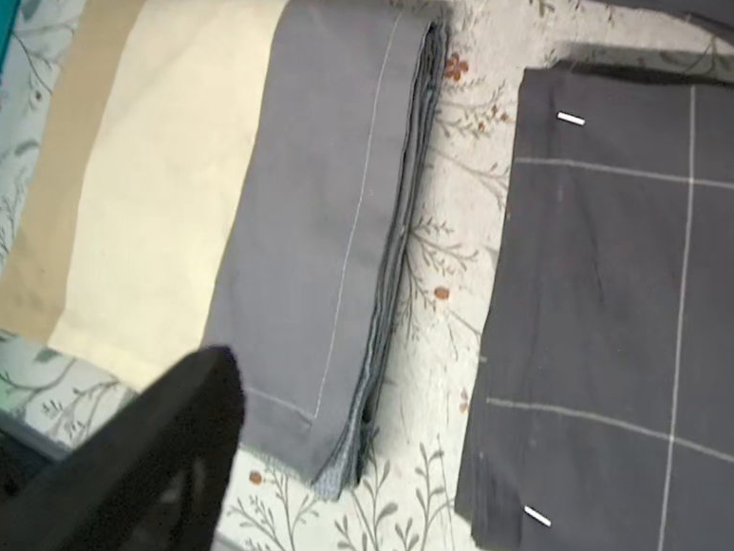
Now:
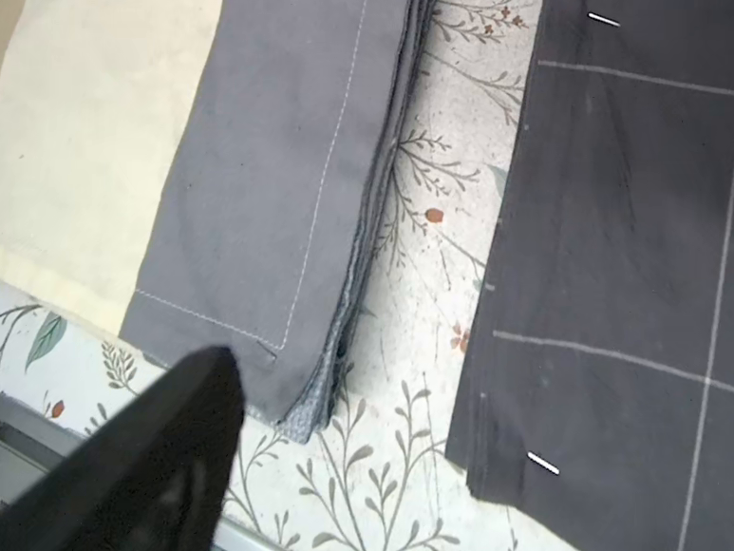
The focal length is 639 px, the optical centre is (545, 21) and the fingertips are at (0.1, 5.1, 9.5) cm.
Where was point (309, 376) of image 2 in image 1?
[337, 441]
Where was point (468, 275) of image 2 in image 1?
[472, 346]
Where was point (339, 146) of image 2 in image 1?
[357, 236]
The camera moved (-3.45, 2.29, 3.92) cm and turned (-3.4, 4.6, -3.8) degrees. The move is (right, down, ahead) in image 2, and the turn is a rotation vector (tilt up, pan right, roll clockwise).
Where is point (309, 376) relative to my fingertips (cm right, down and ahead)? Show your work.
In image 1: (337, 441)
Lens distortion: small
Without the rotation = (337, 441) rotated by (3.4, -4.6, 3.8) degrees = (261, 385)
Disparity in x = 261 − 309 = -48 px
Pixels from centre = 261 − 545 = -284 px
Depth = (focal length × move right − pixels from centre × move ahead) ÷ disparity = (639 × (-3.45) − (-284) × 3.92) ÷ (-48) = (-2204.55 − (-1113.28)) ÷ (-48) = -1091.27 ÷ (-48) = 22.7 cm
Right of the camera ≈ -8.4 cm
Down from the camera ≈ 11.8 cm
Offset = (right, down, depth) − fingertips = (-8.4, 11.8, 22.7) − (0.1, 5.1, 9.5) = (-8.5, 6.7, 13.2) cm
Between the fingers? no
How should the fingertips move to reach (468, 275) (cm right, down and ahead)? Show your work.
In image 1: (472, 346)
Lens distortion: small
Without the rotation = (472, 346) rotated by (3.4, -4.6, 3.8) degrees = (402, 297)
Disparity in x = 402 − 468 = -66 px
Pixels from centre = 402 − 545 = -143 px
Depth = (focal length × move right − pixels from centre × move ahead) ÷ disparity = (639 × (-3.45) − (-143) × 3.92) ÷ (-66) = (-2204.55 − (-560.56)) ÷ (-66) = -1643.99 ÷ (-66) = 24.9 cm
Right of the camera ≈ -3.0 cm
Down from the camera ≈ 9.2 cm
Offset = (right, down, depth) − fingertips = (-3.0, 9.2, 24.9) − (0.1, 5.1, 9.5) = (-3.1, 4.1, 15.4) cm
Between the fingers? no
